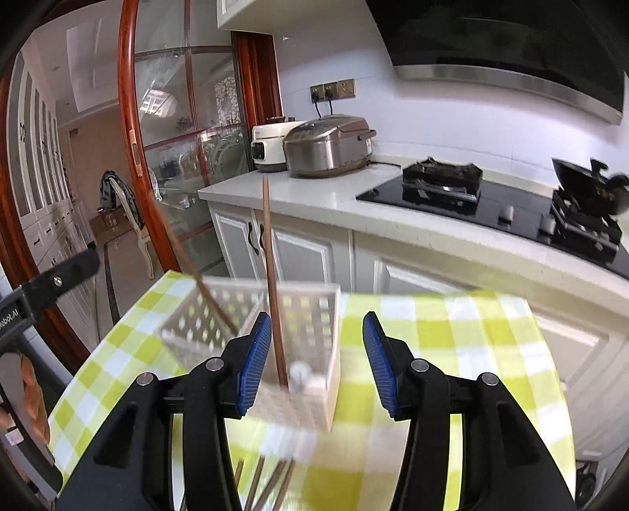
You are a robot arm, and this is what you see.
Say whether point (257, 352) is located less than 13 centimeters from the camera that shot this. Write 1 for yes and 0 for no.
1
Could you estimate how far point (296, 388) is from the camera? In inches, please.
Its depth is about 6.4 inches.
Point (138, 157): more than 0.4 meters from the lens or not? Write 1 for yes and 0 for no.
1
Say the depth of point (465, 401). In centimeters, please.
I'd estimate 6.0 centimeters.
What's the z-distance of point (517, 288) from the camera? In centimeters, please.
Roughly 32.4 centimeters from the viewpoint.
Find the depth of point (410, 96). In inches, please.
It's about 29.6 inches away.
